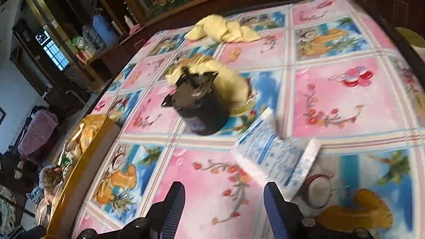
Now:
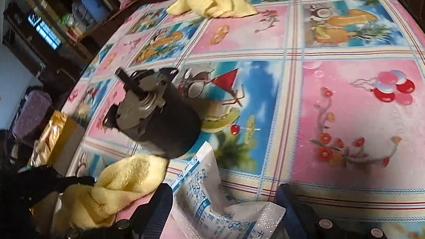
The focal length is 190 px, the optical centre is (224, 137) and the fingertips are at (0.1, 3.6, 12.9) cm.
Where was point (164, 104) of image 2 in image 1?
[211, 91]
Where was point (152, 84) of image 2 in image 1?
[201, 80]
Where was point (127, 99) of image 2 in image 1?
[180, 90]
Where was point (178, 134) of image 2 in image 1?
[215, 117]
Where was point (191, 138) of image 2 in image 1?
[222, 121]
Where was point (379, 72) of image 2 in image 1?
[348, 69]
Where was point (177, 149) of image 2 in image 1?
[213, 127]
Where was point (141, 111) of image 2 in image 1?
[193, 96]
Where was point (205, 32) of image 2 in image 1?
[222, 54]
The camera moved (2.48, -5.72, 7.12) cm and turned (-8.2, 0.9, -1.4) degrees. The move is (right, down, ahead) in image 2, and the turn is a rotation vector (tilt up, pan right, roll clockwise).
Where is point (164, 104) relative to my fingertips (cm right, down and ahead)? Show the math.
Match in image 1: (211, 91)
Lens distortion: small
Corrected for the turn = (211, 91) rotated by (8.2, -0.9, 1.4) degrees = (209, 61)
Parallax in x = 209 − 164 = 45 px
Pixels from centre = 209 − 224 = -15 px
Depth = (focal length × move right − pixels from centre × move ahead) / parallax = (190 × 2.48 − (-15) × 7.12) / 45 = (471.2 − (-106.8)) / 45 = 578 / 45 = 12.8 cm
Right of the camera ≈ -4.2 cm
Down from the camera ≈ -2.3 cm
From the fingertips = (right, down, depth) − fingertips = (-4.2, -2.3, 12.8) − (0.1, 3.6, 12.9) = (-4.3, -5.9, -0.1) cm
Would the fingertips close on that exact spot? no
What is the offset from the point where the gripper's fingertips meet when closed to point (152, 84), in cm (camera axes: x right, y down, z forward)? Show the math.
Match in image 1: (201, 80)
Lens distortion: too large to triangulate
Depth ≈ 13.7 cm
Right of the camera ≈ -5.6 cm
Down from the camera ≈ -4.2 cm
From the fingertips = (right, down, depth) − fingertips = (-5.6, -4.2, 13.7) − (0.1, 3.6, 12.9) = (-5.7, -7.8, 0.8) cm
Would the fingertips close on that exact spot? no
